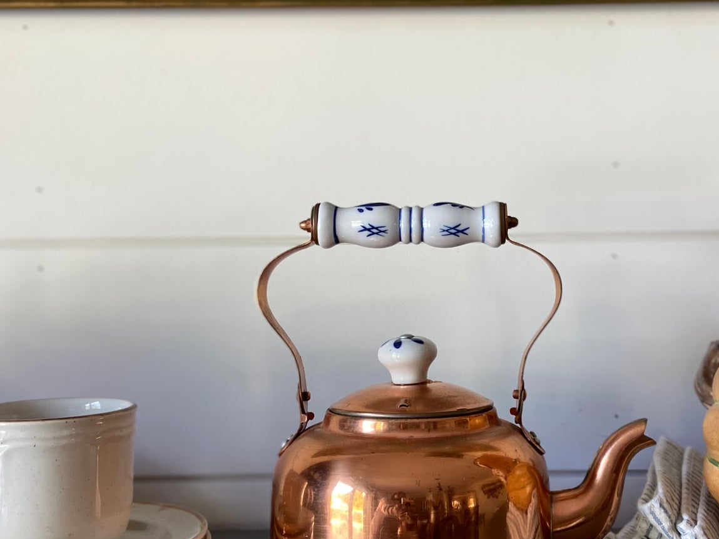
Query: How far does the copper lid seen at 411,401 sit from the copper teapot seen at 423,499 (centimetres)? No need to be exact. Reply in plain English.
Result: The real-world distance between the copper teapot seen at 423,499 and the copper lid seen at 411,401 is approximately 6 centimeters.
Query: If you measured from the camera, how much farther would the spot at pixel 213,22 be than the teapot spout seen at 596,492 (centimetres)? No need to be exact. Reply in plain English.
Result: The distance from the camera to the spot at pixel 213,22 minus the distance to the teapot spout seen at 596,492 comes out to 17 centimeters.
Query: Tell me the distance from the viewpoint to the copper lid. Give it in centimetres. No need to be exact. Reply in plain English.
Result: The camera's distance to the copper lid comes out to 70 centimeters.
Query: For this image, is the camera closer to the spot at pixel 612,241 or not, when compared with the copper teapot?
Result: no
